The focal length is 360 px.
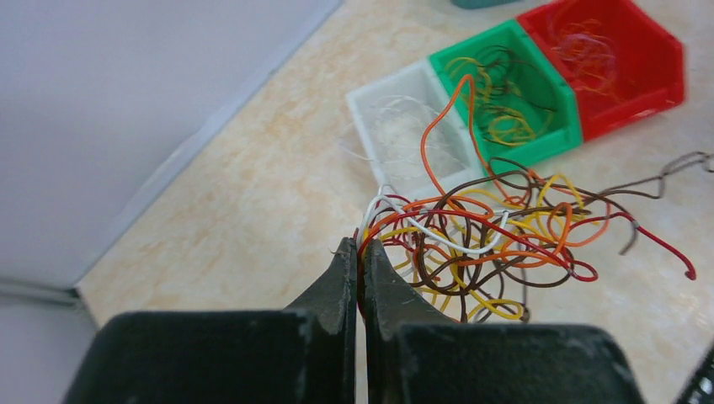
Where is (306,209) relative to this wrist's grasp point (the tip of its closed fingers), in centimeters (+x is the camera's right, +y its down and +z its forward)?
(-8.2, -0.8, 38.5)

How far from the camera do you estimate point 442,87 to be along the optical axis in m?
0.457

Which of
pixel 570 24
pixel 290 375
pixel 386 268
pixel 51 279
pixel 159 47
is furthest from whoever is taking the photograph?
pixel 51 279

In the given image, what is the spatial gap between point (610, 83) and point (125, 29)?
0.648 metres

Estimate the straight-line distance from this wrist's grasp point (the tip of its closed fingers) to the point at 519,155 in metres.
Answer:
0.348

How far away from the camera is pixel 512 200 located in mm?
448

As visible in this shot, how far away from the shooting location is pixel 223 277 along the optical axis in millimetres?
529

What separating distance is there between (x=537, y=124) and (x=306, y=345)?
20.01 inches

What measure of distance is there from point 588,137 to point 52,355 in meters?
0.782

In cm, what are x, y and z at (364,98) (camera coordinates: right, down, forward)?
(0.2, -14.1, 49.3)

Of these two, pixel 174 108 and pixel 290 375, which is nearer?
pixel 290 375

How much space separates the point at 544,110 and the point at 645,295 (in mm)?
237

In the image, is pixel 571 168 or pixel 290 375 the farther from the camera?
pixel 571 168

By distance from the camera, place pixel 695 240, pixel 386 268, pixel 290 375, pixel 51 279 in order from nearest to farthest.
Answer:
1. pixel 290 375
2. pixel 386 268
3. pixel 695 240
4. pixel 51 279

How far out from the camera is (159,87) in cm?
57.3

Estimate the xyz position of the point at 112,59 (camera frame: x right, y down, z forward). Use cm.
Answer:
(-35.2, -20.1, 50.6)

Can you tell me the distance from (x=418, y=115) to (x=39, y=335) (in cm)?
64.9

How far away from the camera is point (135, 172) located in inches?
24.19

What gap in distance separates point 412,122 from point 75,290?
2.090ft

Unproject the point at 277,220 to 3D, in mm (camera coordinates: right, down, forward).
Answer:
(-127, 28, 541)

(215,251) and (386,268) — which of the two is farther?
(215,251)

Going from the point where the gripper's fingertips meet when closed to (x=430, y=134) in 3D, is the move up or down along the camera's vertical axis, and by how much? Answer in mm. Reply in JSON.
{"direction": "up", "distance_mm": 115}

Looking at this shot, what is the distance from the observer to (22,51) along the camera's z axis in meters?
0.436

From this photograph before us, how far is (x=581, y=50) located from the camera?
0.461 metres

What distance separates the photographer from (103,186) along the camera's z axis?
588mm

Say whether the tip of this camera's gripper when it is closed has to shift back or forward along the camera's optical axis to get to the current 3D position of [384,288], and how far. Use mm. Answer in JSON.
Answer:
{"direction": "back", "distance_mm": 56}

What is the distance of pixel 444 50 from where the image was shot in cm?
47.6
